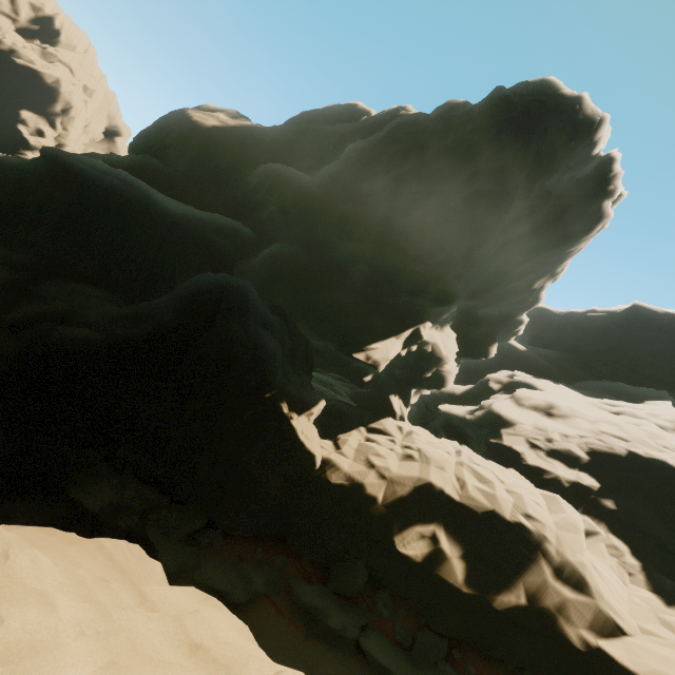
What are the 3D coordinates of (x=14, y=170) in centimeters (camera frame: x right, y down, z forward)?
(-1375, -711, 1435)

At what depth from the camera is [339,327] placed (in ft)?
52.8

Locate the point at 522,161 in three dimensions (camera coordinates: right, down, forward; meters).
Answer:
(11.66, -11.06, 21.27)

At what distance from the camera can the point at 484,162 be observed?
21016mm

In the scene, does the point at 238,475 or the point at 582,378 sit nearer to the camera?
the point at 238,475

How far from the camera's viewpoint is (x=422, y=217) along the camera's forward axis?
867 inches

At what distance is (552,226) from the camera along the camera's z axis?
952 inches

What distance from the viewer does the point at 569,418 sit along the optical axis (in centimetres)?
2261

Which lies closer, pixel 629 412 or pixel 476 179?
pixel 476 179

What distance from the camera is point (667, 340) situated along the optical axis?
41.3m

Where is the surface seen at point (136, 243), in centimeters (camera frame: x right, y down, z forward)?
(-965, -453, 1620)

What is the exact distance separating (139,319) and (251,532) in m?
10.1

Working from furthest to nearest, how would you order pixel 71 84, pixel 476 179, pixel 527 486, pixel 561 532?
pixel 71 84, pixel 476 179, pixel 527 486, pixel 561 532

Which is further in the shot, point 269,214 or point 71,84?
point 71,84

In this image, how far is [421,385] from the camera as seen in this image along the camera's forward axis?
2289cm

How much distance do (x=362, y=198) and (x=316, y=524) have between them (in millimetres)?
19807

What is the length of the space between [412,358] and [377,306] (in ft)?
14.3

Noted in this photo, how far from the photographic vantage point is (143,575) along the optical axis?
624 centimetres

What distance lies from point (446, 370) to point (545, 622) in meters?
13.1

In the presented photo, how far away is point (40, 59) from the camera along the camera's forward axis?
56656 millimetres

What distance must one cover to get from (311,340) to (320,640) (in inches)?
497

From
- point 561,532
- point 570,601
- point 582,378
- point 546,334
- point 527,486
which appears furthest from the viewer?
point 546,334

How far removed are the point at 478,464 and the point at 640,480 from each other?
32.4 ft
